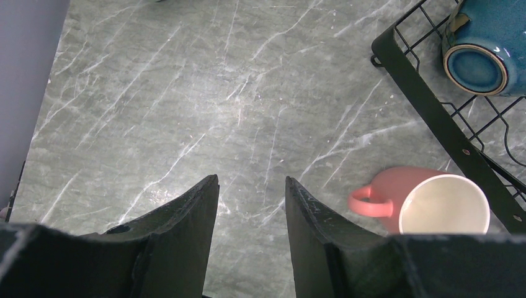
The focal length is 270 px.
On a round trip from its current spot to the pink mug seen at [424, 200] and back, does the gripper's return leg head left in the camera view?
yes

Suppose the wrist-camera picture is spun 180 degrees. Of the pink mug seen at [424, 200] or the larger mug seen at [484, 38], which ends up closer to the image's bottom?
the larger mug

Suppose the larger mug seen at [484, 38] gets bumped rightward in the photo. Does that move it toward the centre?
no

